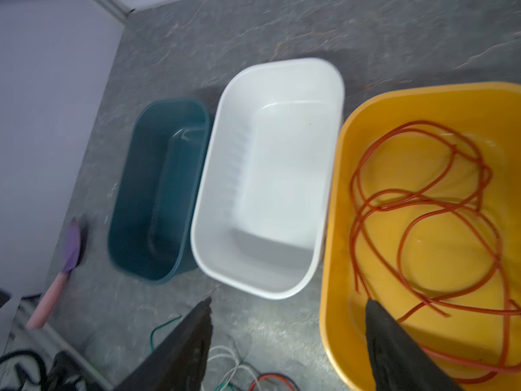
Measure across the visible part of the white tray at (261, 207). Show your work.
Real size ~ 24.6 cm
Opposite edges: (249, 292), (283, 60)
Apparent size = sqrt((283 - 249)**2 + (292 - 60)**2) = 234 px
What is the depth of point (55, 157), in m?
0.54
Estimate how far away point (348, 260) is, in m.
0.25
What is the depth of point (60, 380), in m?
0.40
